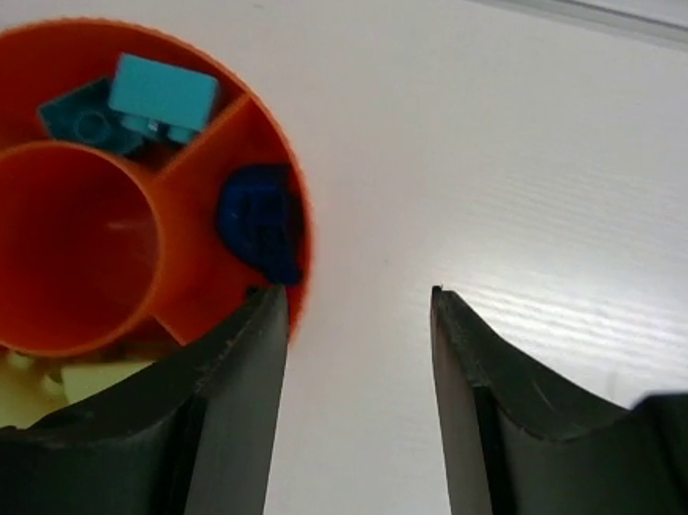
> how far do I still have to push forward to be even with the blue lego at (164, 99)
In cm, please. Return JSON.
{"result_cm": 8}
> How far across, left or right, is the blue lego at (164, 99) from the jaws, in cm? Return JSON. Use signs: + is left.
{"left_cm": 7}
